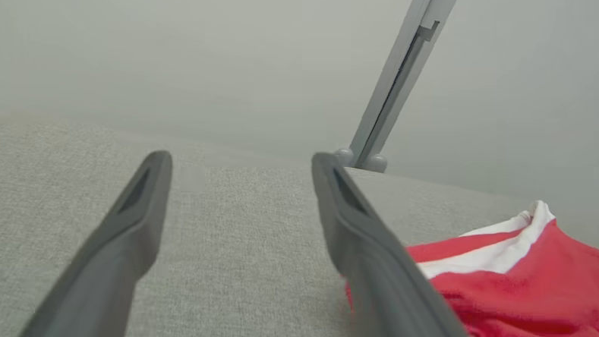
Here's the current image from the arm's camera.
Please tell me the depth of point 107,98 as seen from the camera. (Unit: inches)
24.2 in
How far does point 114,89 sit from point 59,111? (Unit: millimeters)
116 mm
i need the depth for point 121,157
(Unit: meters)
0.321 m
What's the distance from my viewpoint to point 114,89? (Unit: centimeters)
60.7 cm
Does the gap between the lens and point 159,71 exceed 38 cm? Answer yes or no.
Yes
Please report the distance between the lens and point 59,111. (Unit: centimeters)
61.6 cm
